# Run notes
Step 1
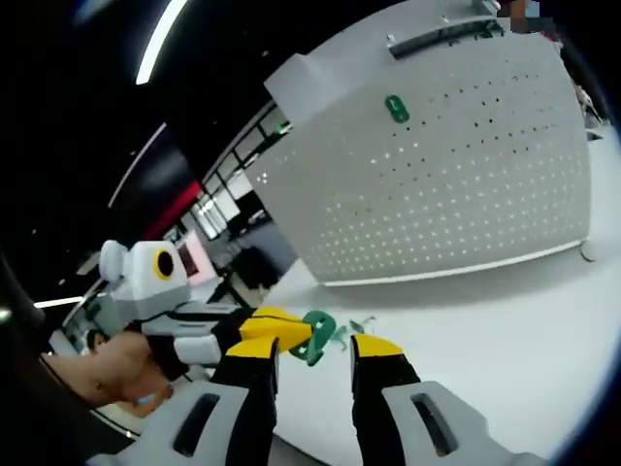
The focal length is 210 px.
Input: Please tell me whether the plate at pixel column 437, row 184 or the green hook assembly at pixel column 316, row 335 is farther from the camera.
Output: The plate
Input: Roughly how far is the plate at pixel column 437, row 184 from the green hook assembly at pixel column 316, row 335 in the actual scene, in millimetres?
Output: 278 mm
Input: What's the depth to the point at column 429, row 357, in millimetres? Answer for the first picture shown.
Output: 234 mm
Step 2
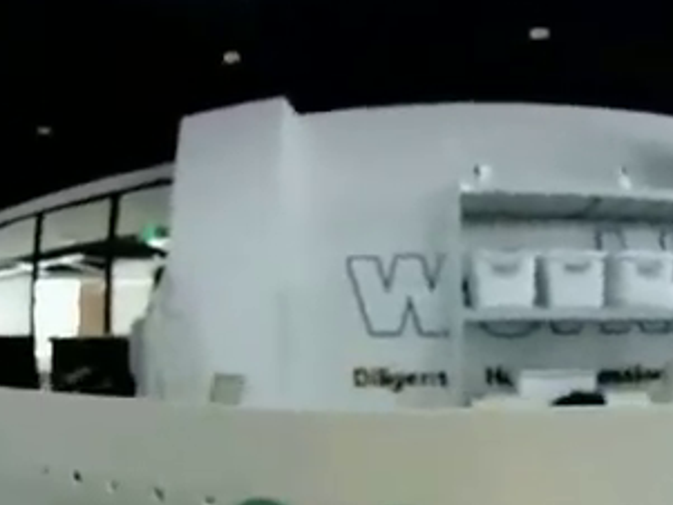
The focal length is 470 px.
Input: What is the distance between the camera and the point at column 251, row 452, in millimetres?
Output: 159 mm
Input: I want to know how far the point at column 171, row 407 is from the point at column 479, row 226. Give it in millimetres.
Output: 2503 mm
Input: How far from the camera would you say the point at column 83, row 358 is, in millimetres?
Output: 3051 mm
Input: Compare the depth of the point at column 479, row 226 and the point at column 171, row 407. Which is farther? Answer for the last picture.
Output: The point at column 479, row 226
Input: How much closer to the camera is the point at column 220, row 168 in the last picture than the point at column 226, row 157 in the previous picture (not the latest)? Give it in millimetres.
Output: 1611 mm
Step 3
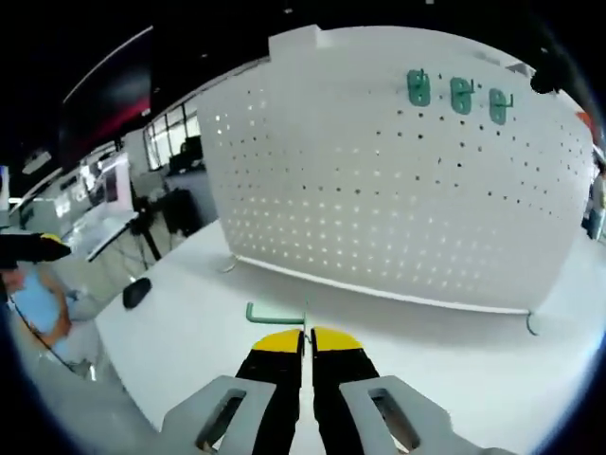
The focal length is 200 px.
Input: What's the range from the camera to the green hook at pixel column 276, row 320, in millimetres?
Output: 295 mm
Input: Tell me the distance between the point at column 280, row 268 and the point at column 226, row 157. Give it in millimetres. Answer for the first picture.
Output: 3409 mm
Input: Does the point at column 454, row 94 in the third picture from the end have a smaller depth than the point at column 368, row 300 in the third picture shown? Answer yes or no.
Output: Yes
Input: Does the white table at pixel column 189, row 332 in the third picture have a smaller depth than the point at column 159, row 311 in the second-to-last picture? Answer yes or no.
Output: Yes
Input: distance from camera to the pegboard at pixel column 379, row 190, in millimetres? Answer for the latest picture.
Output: 237 mm
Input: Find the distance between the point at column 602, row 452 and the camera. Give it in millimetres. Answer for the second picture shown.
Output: 127 mm
